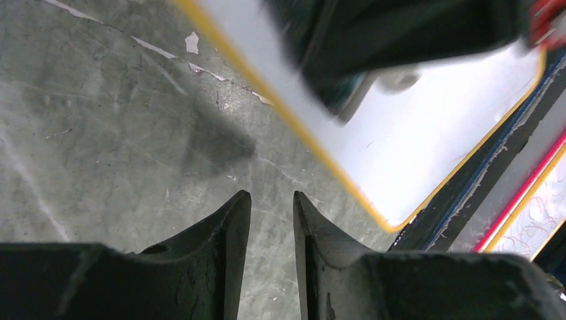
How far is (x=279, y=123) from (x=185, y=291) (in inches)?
4.77

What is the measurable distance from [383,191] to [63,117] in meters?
0.22

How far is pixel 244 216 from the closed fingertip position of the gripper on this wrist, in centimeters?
2.4

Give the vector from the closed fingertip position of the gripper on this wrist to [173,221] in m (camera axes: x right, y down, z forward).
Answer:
(-0.055, 0.016, 0.013)

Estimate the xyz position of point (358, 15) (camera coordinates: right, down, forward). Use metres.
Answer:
(0.030, -0.058, 0.113)

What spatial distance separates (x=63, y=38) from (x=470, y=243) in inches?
18.89

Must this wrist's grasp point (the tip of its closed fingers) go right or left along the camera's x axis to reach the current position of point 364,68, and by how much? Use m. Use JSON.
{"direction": "right", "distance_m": 0.043}

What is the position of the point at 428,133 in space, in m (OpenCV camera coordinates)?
(0.121, -0.024, 0.236)

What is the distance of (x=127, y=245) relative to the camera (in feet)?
0.51

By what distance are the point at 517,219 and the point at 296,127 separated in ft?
1.44

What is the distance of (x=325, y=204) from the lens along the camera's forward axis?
0.22 meters

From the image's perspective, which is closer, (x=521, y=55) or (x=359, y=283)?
(x=359, y=283)

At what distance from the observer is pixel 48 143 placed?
11.7 cm

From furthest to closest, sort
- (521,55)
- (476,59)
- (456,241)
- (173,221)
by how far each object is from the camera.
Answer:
1. (456,241)
2. (521,55)
3. (476,59)
4. (173,221)

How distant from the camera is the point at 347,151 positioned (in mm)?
201

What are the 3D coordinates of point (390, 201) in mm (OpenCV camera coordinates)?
(97, 36, 258)

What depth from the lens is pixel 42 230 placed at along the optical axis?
0.13 m

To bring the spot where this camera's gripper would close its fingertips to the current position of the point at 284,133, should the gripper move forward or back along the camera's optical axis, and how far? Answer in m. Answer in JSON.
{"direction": "forward", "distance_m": 0.020}

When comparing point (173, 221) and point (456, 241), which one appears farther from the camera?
point (456, 241)

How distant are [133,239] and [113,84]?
0.275ft

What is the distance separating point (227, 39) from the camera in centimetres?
13.1

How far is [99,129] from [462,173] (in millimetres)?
319

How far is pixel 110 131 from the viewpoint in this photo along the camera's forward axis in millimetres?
126

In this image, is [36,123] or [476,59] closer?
[36,123]

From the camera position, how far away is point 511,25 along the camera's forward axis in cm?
9.1

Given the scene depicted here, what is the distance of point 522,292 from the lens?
31 millimetres

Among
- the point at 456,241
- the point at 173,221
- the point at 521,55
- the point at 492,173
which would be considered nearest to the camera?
the point at 173,221
